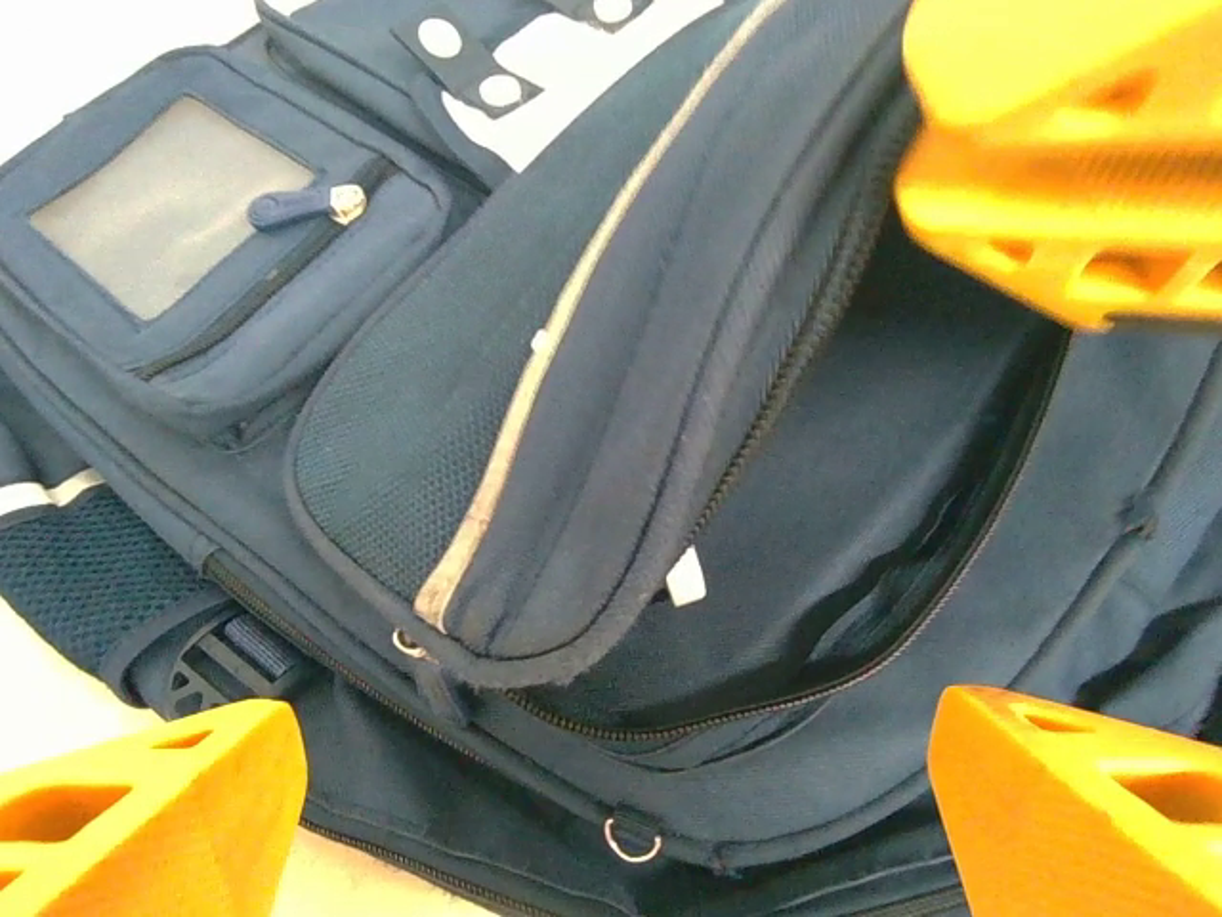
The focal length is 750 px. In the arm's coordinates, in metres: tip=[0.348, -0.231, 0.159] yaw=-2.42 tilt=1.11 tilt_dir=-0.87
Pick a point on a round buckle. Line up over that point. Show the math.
Round buckle: pixel (608, 826)
Spot straight below the gripper: (601, 881)
Gap right in the image ≈ 0.001 m
Gap up in the image ≈ 0.009 m
Image right, in the arm's axes = (cos(yaw), sin(yaw)) = (cos(-2.42), sin(-2.42)) = (-0.751, -0.661)
Image up, in the arm's axes = (-sin(yaw), cos(yaw)) = (0.661, -0.751)
Move = gap right × image right + gap up × image up = 0.001 × (-0.751, -0.661) + 0.009 × (0.661, -0.751) = (0.005, -0.007) m
New position = tip + move = (0.348, -0.231) + (0.005, -0.007) = (0.353, -0.238) m
Distance to move = √(0.005² + (-0.007)²) = 0.009 m
Lined up before moving (within 0.02 m)? 0.009 < 0.02, so yes
